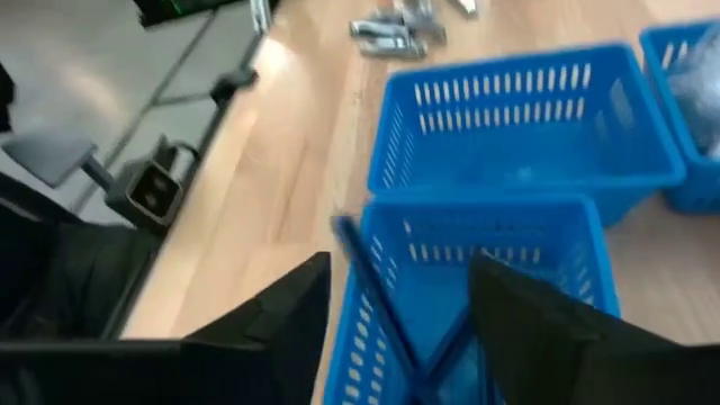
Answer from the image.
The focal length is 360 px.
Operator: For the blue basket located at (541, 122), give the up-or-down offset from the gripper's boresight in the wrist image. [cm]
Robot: Up by 1.9 cm
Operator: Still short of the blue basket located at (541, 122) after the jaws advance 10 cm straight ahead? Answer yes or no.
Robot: Yes
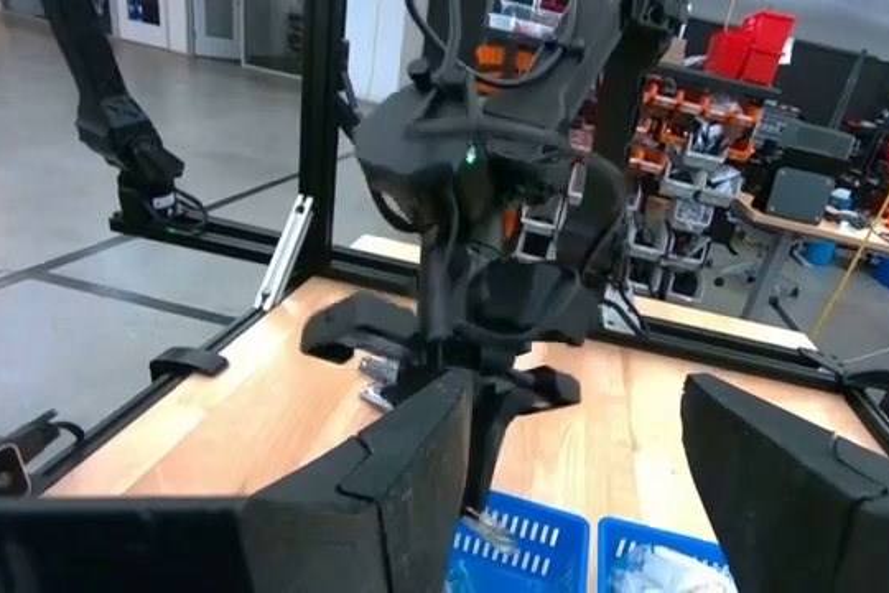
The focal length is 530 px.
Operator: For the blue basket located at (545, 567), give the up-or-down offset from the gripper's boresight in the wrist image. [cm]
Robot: Down by 23.9 cm
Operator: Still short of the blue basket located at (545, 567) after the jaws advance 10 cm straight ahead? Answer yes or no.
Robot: Yes
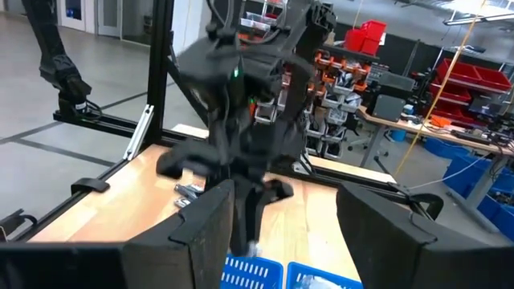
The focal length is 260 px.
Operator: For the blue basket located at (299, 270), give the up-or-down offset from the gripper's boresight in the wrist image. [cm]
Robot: Down by 22.3 cm
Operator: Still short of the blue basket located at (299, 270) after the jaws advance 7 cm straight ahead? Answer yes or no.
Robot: Yes
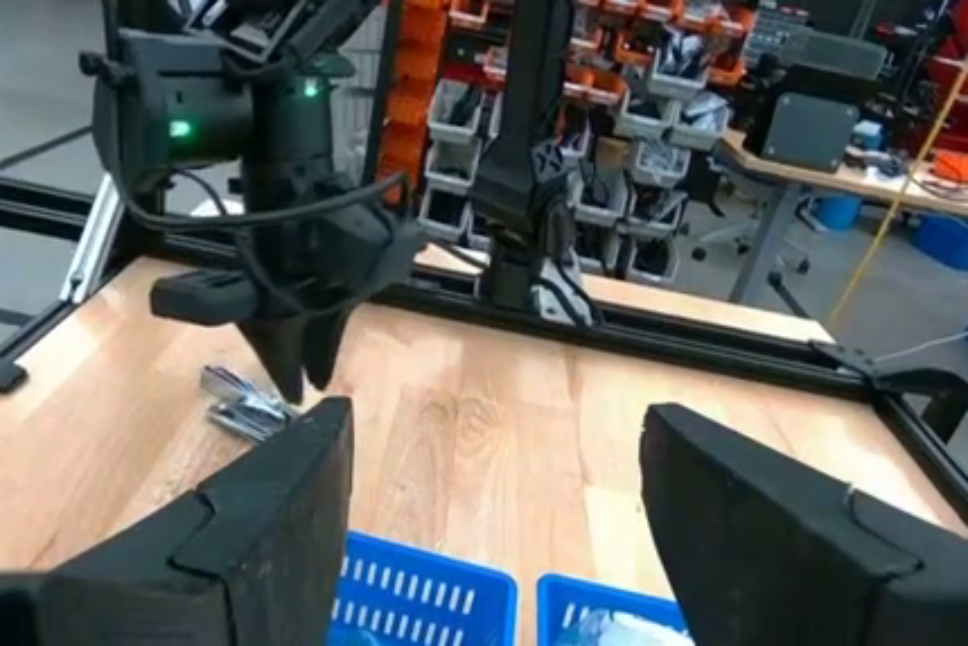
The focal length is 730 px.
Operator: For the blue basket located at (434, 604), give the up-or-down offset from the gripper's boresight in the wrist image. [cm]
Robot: Down by 20.9 cm
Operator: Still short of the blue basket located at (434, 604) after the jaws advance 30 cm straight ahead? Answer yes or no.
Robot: No
